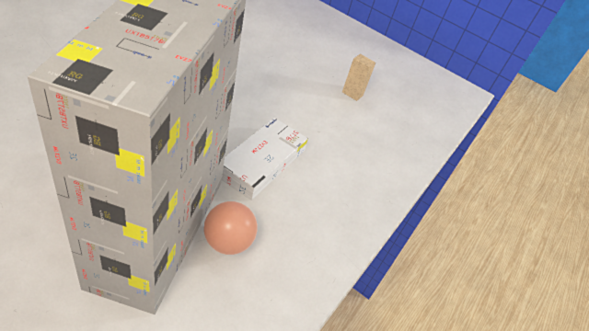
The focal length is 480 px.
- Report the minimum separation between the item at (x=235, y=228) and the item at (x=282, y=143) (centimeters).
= 3.9
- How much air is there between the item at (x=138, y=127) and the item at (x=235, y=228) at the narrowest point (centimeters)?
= 0.9
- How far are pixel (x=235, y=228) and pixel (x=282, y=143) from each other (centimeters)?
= 17.0
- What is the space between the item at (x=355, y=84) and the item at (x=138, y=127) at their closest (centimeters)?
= 28.0
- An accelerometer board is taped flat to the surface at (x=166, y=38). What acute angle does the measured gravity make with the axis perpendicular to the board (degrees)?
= 0
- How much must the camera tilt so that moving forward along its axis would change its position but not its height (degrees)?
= 46
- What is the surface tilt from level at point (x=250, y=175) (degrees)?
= 0
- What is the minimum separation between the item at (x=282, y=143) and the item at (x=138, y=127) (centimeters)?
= 0.5
